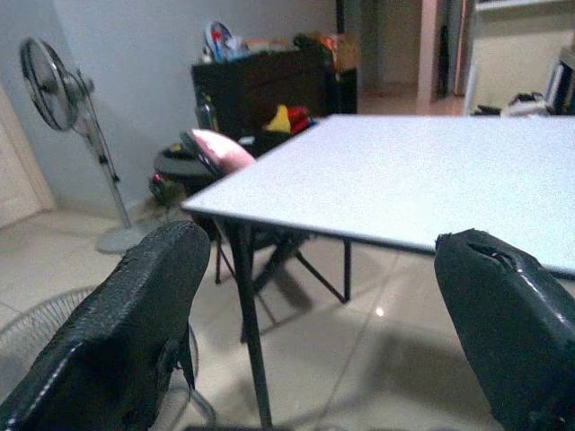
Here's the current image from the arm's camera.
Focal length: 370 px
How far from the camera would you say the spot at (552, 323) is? 6.2 cm
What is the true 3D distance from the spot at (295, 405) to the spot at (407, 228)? 62.8 cm
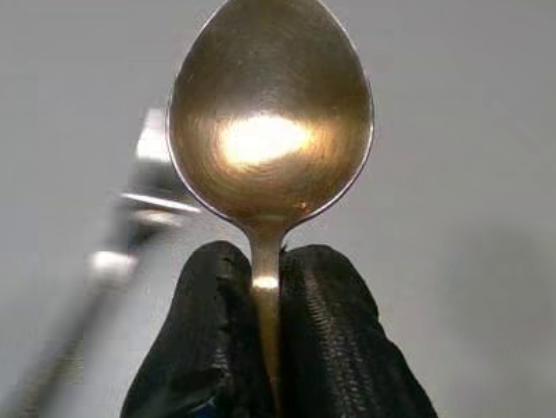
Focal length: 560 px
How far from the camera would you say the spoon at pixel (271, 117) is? 11.7 cm
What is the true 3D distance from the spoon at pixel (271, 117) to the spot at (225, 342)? 6.0 cm
